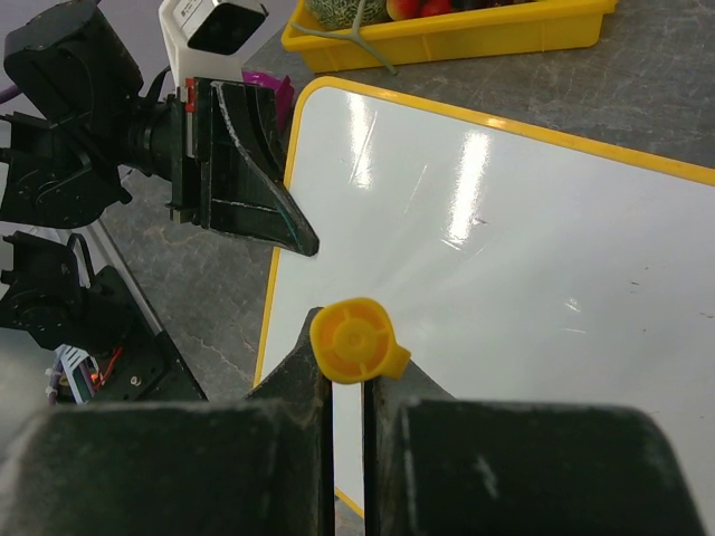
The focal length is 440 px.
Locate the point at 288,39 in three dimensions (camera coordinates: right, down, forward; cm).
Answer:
(-8.2, -28.3, 53.6)

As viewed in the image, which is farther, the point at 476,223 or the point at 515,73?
the point at 515,73

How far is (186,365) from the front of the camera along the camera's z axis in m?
0.458

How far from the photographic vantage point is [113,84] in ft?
0.938

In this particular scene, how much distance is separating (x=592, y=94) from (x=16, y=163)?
0.487 meters

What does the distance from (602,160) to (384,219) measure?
117mm

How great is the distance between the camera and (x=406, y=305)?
26.1 centimetres

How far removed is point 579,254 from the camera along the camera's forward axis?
201 mm

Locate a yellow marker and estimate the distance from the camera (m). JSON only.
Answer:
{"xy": [352, 341], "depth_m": 0.088}

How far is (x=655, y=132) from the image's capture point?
0.379 metres

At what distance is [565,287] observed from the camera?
206 millimetres

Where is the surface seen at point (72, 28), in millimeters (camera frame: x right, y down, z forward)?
(-170, -144, 259)

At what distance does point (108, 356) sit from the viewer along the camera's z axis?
479 millimetres

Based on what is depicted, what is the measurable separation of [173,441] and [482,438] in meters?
0.025

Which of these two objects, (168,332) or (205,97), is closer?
(205,97)

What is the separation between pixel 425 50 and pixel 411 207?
0.324 metres

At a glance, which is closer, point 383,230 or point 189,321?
point 383,230

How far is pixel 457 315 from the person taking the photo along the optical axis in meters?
0.244
